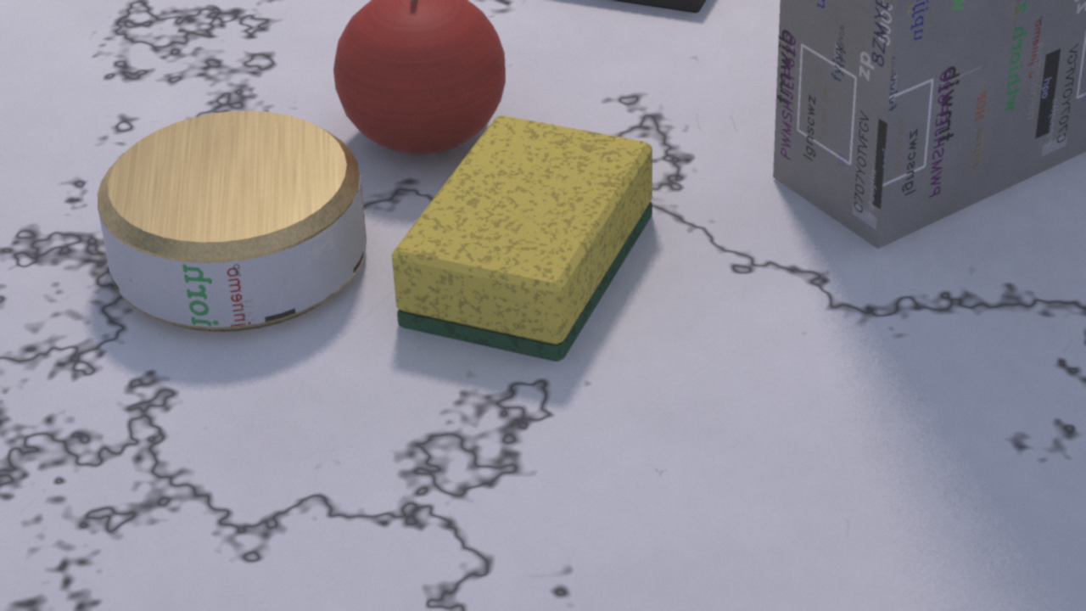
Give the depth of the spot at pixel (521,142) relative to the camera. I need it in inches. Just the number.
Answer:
27.7
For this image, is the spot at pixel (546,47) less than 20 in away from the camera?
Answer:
No.
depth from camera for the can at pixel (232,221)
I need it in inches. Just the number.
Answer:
26.1
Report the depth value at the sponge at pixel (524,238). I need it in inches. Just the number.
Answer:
26.0
